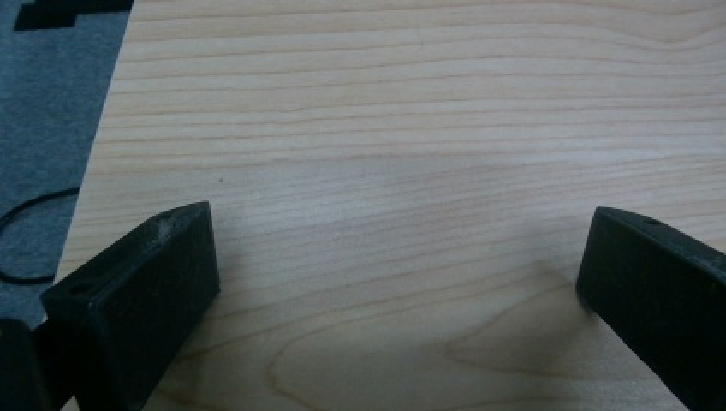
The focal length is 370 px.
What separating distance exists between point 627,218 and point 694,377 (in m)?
0.030

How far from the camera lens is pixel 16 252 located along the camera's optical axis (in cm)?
70.2

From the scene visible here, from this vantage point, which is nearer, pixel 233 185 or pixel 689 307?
pixel 689 307

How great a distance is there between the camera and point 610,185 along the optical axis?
0.110 m

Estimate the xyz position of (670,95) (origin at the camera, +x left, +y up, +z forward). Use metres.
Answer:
(-0.103, 0.037, 0.124)

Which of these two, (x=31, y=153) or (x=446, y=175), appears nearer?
(x=446, y=175)

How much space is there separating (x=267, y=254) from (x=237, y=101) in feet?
0.179

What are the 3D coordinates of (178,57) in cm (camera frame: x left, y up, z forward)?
(6.5, 5.3, 13.1)

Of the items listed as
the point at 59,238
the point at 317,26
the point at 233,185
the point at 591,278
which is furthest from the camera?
the point at 59,238

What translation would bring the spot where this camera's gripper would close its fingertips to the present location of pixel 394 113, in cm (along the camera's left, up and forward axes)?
(-0.1, 3.7, 0.7)

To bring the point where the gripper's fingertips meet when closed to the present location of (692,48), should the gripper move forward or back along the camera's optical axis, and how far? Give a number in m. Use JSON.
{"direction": "forward", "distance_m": 0.019}

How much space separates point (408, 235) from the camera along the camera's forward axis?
103 mm

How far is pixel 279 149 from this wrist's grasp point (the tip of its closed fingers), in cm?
4.3

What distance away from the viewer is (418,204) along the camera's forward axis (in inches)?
4.21

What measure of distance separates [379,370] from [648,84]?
0.423 feet

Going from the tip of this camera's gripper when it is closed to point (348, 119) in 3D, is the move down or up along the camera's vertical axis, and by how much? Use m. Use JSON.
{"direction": "up", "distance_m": 0.035}

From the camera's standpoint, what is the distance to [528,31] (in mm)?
136

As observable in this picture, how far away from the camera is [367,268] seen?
0.099 meters

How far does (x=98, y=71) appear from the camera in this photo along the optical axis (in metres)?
0.885

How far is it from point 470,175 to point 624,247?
0.046 m

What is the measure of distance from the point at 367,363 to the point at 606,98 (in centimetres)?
11.5

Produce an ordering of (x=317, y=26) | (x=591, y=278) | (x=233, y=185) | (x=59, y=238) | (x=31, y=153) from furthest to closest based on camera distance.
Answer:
(x=31, y=153)
(x=59, y=238)
(x=317, y=26)
(x=233, y=185)
(x=591, y=278)

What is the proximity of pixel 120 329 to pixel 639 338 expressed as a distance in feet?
0.303

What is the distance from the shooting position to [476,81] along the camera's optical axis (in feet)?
0.414

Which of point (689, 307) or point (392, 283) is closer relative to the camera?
point (689, 307)

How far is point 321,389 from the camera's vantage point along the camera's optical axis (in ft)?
0.285

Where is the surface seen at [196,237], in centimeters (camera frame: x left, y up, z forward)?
(3.4, -0.6, 7.6)
